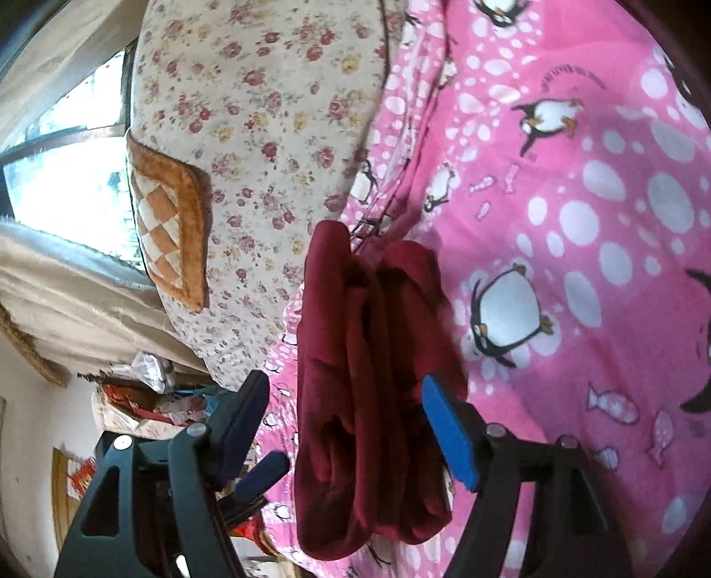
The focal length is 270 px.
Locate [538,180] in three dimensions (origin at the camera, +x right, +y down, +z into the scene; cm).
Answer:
(9.1, -5.8, 9.4)

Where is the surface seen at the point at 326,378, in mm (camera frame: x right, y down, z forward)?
(-9, 40, 142)

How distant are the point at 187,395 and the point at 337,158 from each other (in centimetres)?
138.4

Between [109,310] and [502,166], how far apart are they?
1221 mm

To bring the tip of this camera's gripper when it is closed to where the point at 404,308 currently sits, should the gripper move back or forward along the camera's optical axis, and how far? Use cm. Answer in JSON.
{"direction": "forward", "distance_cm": 4.6}

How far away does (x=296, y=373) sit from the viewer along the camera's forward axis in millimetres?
617

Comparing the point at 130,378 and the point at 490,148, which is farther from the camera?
the point at 130,378

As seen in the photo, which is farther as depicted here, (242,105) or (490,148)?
(242,105)

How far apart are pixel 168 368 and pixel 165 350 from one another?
1.125 ft

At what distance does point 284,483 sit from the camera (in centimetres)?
59.6

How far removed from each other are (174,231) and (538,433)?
1.945 feet

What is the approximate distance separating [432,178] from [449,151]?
33 millimetres

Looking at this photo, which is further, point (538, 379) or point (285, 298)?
point (285, 298)

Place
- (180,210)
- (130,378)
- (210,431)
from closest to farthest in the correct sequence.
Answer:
(210,431)
(180,210)
(130,378)

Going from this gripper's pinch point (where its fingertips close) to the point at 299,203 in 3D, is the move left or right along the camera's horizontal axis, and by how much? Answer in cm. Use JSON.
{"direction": "left", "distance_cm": 6.1}

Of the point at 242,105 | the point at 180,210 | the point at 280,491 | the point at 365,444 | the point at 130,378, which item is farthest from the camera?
the point at 130,378

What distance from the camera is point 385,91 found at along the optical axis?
0.666ft

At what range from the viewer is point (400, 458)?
0.411 ft

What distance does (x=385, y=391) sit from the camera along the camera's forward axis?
0.147m

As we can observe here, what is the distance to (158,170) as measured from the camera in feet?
1.178

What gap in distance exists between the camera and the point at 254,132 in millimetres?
316

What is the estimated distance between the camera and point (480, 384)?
121 millimetres

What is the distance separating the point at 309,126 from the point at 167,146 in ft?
0.872

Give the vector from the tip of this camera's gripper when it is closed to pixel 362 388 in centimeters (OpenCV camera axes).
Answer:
(0.8, 0.7, 0.6)

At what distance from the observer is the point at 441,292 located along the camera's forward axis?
17.4 centimetres

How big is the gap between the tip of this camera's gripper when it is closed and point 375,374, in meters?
0.027

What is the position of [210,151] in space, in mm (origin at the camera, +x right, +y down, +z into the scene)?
(-208, -237, 339)
